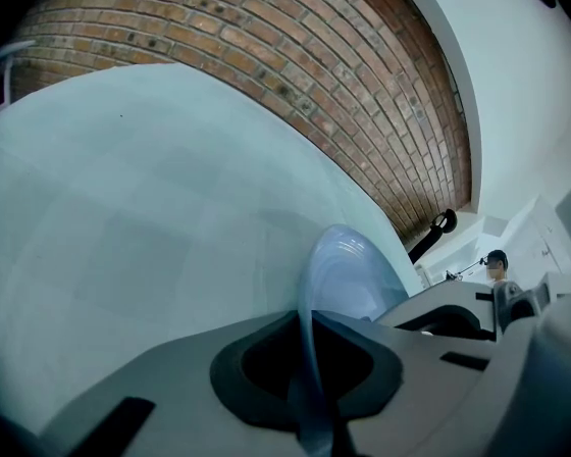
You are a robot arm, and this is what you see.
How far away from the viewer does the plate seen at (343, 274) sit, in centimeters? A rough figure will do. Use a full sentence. Measured from the camera, the plate seen at (343, 274) is 16 centimeters away.
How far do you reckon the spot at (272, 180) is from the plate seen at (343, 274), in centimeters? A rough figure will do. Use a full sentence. The 3D distance between the spot at (272, 180) and the plate seen at (343, 274) comes to 16 centimeters.
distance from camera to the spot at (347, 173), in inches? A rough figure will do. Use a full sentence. The range from the camera to the spot at (347, 173) is 27 inches.
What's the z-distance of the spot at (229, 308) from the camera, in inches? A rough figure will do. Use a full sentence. In this image, the depth of the spot at (229, 308) is roughly 4 inches.
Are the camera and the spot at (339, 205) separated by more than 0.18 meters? yes
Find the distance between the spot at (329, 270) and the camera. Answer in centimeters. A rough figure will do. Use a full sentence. The estimated depth of the spot at (329, 270) from the camera is 15 centimeters.
